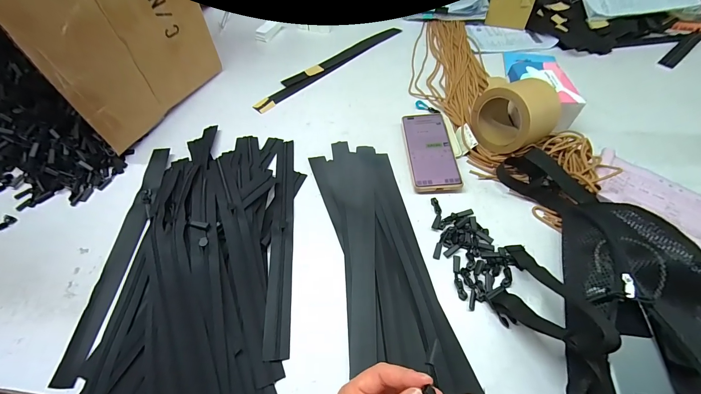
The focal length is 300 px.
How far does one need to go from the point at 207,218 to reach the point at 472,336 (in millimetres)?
366

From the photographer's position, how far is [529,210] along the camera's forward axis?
45.1 centimetres

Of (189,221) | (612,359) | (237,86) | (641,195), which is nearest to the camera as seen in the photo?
(612,359)

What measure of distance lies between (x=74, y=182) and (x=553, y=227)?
0.75 meters

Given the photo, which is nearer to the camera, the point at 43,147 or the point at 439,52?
the point at 43,147

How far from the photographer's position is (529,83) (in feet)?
1.52

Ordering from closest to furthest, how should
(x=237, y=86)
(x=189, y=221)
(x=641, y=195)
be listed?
(x=189, y=221)
(x=641, y=195)
(x=237, y=86)

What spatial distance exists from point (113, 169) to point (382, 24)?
2.235ft

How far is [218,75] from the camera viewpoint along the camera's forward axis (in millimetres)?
670

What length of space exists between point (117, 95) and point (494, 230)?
0.63 m

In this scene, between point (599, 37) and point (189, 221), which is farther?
point (599, 37)

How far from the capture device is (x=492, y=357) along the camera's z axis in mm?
345

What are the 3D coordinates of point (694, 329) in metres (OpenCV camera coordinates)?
(0.384, 0.148, 0.333)

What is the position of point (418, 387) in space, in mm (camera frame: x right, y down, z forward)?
(56, 155, 242)

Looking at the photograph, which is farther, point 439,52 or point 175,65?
point 439,52

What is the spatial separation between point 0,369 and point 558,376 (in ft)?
2.06

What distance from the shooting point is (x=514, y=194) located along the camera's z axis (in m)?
0.47

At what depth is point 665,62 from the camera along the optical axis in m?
0.65

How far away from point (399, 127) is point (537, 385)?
1.382ft

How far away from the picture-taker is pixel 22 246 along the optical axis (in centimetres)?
44.0

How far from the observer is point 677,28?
0.70 meters

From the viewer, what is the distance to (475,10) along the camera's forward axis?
0.72 m

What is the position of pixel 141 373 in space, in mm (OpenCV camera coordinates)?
(-234, 198, 334)
